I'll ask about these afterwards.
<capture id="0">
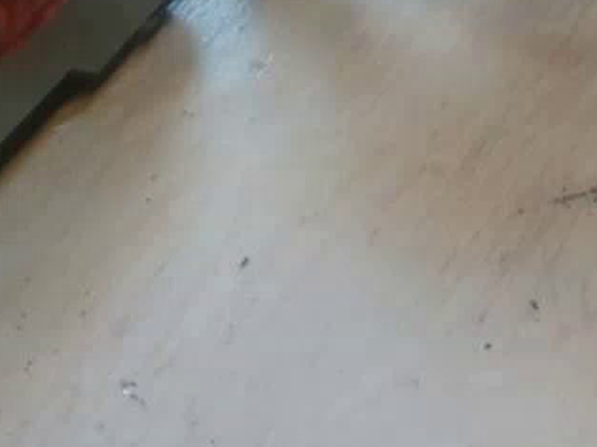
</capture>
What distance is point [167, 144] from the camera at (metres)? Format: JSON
{"answer_m": 0.359}
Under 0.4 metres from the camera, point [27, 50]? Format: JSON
{"answer": true}
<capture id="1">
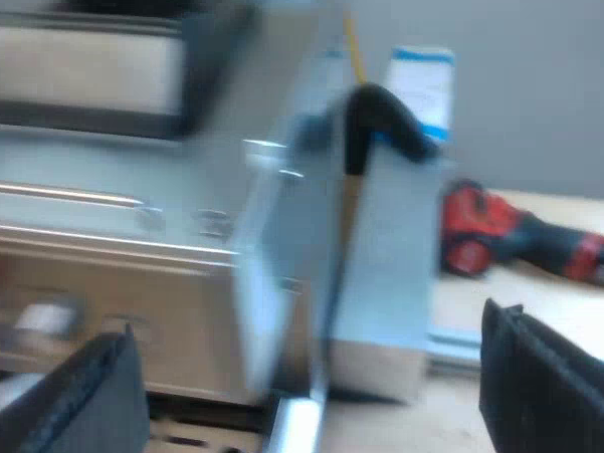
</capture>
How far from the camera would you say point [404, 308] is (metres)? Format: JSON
{"answer_m": 0.505}
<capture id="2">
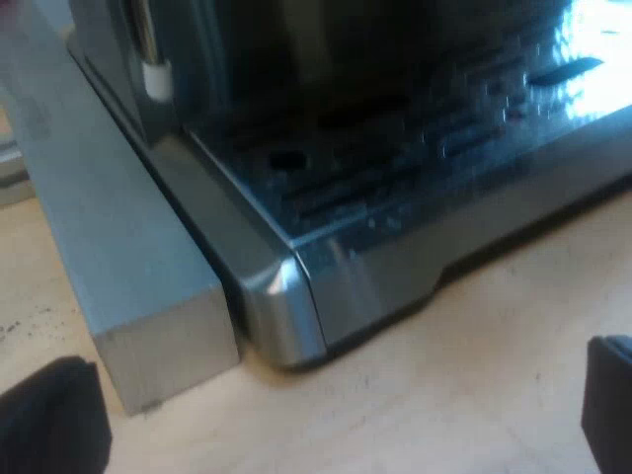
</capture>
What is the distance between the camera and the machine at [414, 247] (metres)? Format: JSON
{"answer_m": 0.251}
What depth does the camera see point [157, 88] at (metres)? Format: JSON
{"answer_m": 0.277}
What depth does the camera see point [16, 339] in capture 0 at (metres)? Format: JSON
{"answer_m": 0.308}
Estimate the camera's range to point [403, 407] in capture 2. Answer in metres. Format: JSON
{"answer_m": 0.244}
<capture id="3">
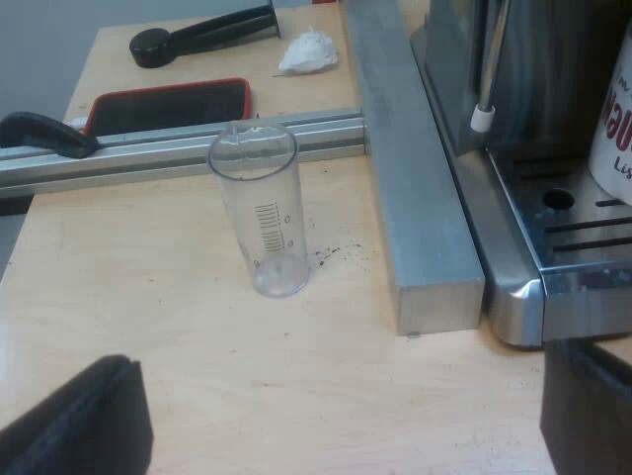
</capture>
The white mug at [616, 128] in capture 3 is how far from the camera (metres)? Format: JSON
{"answer_m": 0.346}
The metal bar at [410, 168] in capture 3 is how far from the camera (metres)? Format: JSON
{"answer_m": 0.411}
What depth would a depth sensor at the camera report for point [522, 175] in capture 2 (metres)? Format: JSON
{"answer_m": 0.272}
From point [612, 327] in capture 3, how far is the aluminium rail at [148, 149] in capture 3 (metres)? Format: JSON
{"answer_m": 0.364}
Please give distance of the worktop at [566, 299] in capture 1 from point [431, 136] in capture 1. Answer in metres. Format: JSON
{"answer_m": 0.225}
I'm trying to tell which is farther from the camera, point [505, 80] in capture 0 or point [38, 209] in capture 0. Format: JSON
{"answer": "point [505, 80] in capture 0"}
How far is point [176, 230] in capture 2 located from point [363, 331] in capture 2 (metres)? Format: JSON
{"answer_m": 0.092}
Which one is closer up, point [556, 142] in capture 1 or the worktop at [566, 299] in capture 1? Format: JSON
{"answer": "worktop at [566, 299] in capture 1"}
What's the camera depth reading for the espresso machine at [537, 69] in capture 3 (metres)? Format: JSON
{"answer_m": 0.371}
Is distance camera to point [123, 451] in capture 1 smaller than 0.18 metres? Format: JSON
{"answer": true}
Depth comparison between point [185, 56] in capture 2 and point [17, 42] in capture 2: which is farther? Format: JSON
{"answer": "point [17, 42] in capture 2"}
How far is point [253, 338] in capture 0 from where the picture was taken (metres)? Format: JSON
{"answer_m": 0.317}
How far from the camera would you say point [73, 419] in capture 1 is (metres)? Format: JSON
{"answer_m": 0.083}
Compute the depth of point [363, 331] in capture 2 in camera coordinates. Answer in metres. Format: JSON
{"answer_m": 0.264}
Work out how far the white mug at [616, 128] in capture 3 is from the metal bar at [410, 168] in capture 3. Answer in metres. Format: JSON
{"answer_m": 0.127}
